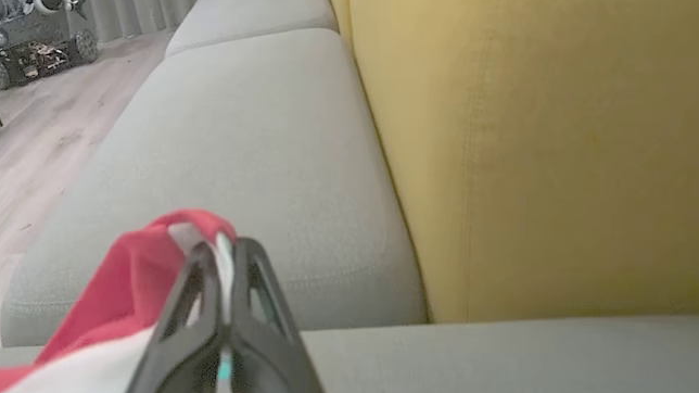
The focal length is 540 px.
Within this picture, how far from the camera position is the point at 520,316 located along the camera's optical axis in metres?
0.60

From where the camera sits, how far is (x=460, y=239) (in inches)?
22.50

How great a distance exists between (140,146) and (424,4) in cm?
59.8

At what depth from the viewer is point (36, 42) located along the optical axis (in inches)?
114.98

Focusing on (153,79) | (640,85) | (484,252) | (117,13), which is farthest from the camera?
(117,13)

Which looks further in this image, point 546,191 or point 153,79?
point 153,79

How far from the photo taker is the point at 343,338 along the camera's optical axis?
1.676 feet

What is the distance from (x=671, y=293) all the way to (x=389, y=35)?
0.45 m

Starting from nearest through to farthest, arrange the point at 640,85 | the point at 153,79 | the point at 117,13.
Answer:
the point at 640,85
the point at 153,79
the point at 117,13

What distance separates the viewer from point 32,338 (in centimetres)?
61.6

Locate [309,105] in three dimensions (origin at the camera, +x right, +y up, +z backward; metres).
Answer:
(-0.075, 0.169, -1.016)

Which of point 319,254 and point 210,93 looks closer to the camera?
point 319,254

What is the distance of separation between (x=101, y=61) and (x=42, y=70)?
35.7 cm

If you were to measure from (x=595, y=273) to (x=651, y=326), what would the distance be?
0.07 meters

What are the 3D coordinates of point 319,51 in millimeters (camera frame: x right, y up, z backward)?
(-75, 350, -1325)

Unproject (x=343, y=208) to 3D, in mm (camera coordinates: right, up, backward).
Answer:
(-10, -17, -728)

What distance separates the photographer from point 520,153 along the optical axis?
504 mm

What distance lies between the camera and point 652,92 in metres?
0.48

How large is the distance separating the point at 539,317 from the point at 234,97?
735 millimetres

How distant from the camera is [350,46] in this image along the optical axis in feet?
5.02

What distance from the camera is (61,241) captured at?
27.88 inches

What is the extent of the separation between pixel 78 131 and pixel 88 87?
646 mm

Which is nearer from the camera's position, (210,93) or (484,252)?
(484,252)
